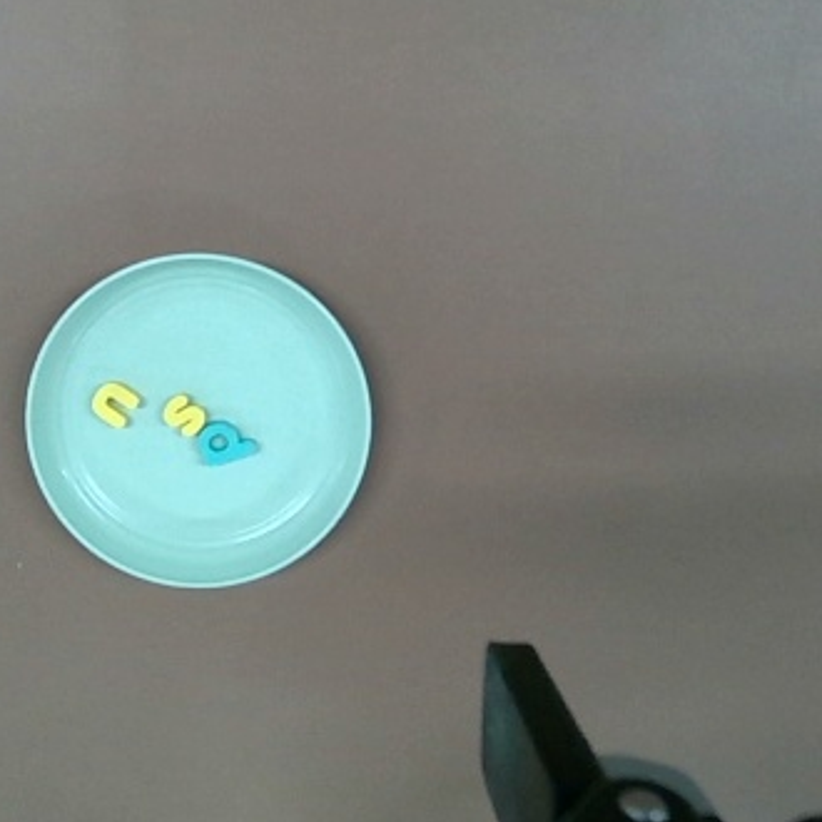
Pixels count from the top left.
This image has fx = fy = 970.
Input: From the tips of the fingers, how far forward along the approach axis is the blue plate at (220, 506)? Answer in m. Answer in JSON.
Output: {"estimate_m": 0.410}
